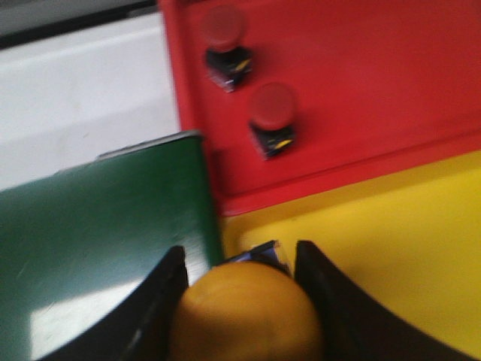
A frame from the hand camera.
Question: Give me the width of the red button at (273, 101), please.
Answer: ~1.3 inches

